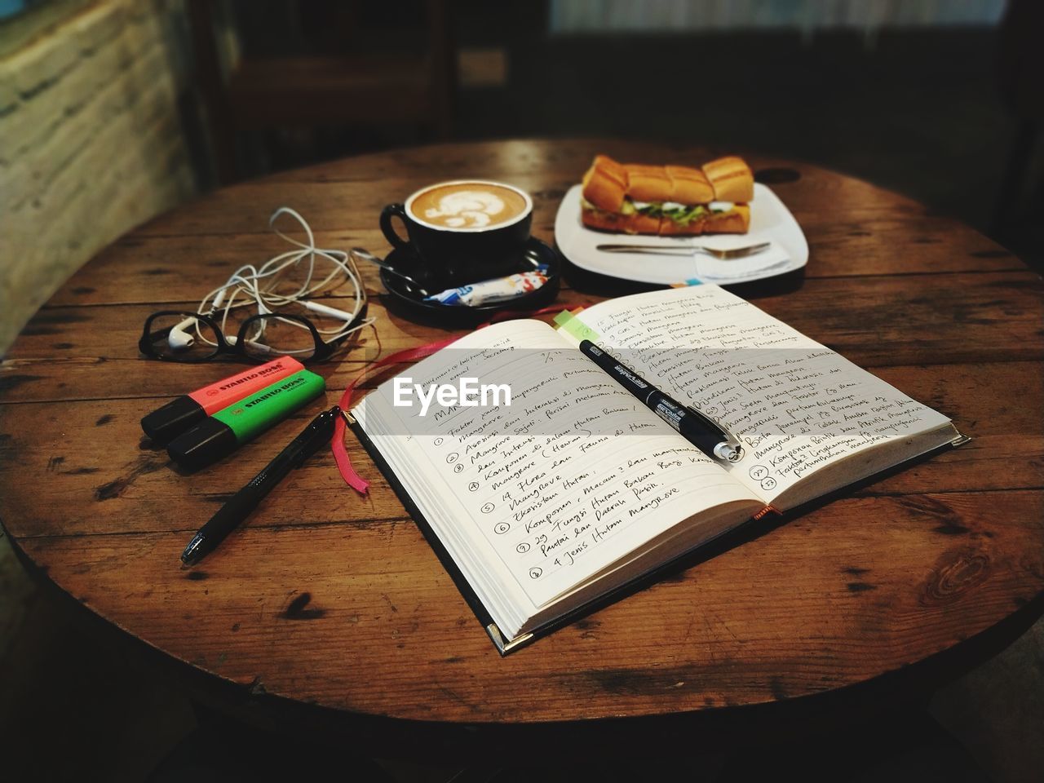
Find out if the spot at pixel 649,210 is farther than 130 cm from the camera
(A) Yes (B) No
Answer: B
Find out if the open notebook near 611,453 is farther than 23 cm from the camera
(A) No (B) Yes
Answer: B
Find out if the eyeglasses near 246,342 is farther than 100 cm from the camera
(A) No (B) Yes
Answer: A
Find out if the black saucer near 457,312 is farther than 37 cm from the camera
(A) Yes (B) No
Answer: A
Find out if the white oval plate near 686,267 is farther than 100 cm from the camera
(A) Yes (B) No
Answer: B
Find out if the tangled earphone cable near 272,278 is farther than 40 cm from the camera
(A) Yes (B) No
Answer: A
